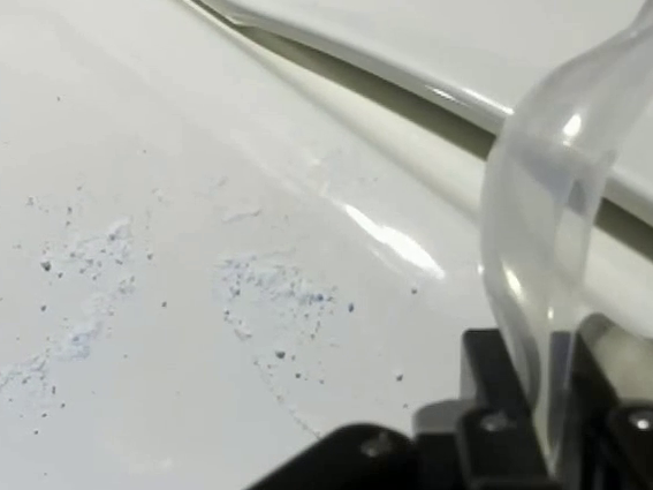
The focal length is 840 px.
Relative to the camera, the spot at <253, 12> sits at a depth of 28.3 centimeters.
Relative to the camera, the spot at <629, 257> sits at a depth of 23.3 centimeters.
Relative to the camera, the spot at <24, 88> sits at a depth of 30.1 centimeters.
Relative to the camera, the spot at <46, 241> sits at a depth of 28.0 centimeters.
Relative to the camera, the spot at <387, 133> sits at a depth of 26.7 centimeters.
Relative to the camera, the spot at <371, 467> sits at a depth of 11.2 centimeters.
